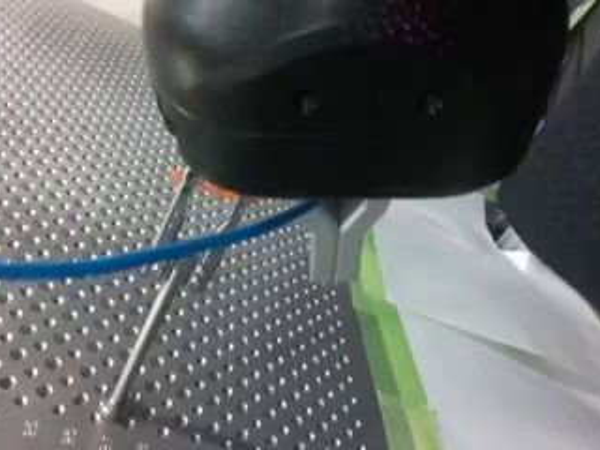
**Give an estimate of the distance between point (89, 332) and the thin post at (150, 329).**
Just about 92 millimeters.

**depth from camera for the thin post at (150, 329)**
That's 294 millimeters.

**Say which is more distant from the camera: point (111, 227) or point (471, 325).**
Point (471, 325) lies farther out.

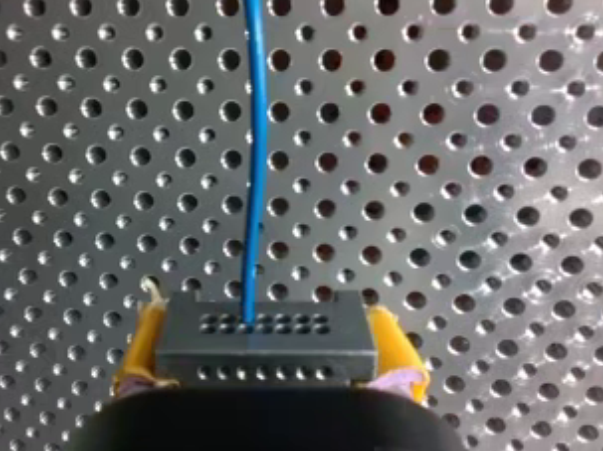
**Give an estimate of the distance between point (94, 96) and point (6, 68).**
Just about 39 millimeters.

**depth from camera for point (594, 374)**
That's 270 millimeters.

